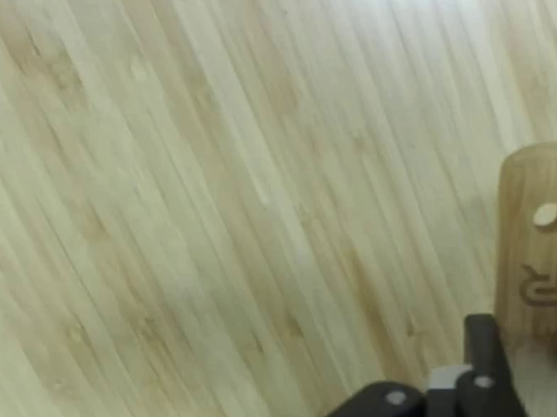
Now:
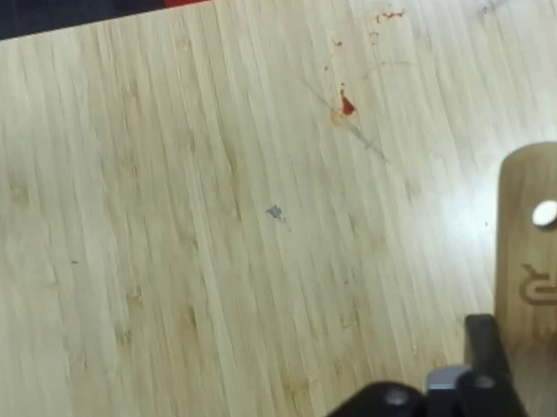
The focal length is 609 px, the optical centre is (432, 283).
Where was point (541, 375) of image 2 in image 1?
moved
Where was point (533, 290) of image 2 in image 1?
moved
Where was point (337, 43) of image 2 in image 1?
out of view
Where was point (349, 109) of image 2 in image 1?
out of view
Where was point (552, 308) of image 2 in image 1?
moved
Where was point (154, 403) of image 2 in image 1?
out of view
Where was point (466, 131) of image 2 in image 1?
out of view
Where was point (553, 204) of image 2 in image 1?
moved
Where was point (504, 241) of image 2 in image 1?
moved
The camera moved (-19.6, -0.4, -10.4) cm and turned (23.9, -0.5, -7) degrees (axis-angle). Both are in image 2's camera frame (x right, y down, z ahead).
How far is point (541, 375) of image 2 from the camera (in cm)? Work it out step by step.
In image 1: it moved, so can't triangulate
Depth by eye ~ 16.7 cm
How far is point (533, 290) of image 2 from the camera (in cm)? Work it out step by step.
In image 1: it moved, so can't triangulate
Depth by eye ~ 15.9 cm
